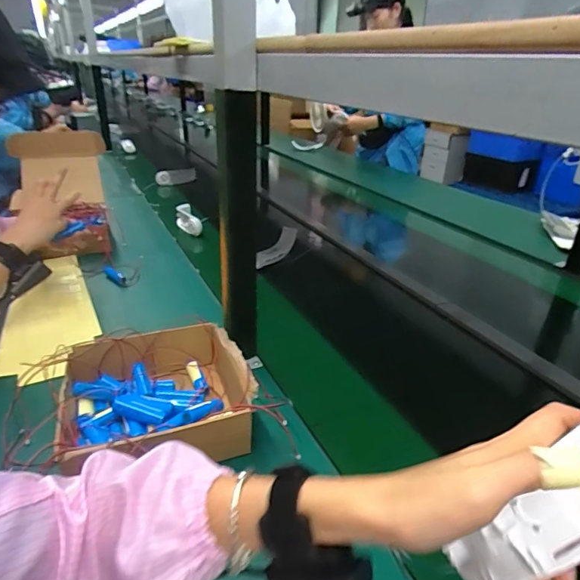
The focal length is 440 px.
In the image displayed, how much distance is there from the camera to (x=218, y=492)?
0.298 meters

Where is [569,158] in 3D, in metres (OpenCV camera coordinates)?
(0.955, -0.451, 1.486)

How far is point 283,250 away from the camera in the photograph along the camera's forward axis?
111.9cm

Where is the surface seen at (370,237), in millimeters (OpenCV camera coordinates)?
(407, -266, 2212)

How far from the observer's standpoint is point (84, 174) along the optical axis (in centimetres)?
129.3

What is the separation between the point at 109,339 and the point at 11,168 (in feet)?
4.463

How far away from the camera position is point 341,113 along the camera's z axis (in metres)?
2.104

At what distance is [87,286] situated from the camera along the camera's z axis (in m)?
0.927

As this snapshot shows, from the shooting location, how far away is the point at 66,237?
2.805ft

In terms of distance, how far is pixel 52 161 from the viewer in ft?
4.103

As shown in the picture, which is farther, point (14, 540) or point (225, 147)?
point (225, 147)

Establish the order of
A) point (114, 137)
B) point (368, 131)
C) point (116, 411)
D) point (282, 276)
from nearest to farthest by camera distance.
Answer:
1. point (116, 411)
2. point (282, 276)
3. point (368, 131)
4. point (114, 137)

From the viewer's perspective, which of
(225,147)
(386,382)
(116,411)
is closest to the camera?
(116,411)

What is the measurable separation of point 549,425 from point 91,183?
1348mm

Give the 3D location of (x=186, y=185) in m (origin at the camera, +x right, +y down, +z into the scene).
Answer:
(-0.402, -0.405, 1.709)

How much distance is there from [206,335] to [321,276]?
54.3 cm

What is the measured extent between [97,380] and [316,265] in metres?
0.658

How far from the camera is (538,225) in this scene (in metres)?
1.522

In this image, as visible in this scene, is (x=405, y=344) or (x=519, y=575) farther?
(x=405, y=344)

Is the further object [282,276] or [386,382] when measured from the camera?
[386,382]

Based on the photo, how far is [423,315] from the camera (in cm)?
116.1

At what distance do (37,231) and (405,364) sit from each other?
94.3 centimetres

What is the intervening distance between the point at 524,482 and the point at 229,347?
43.3 cm
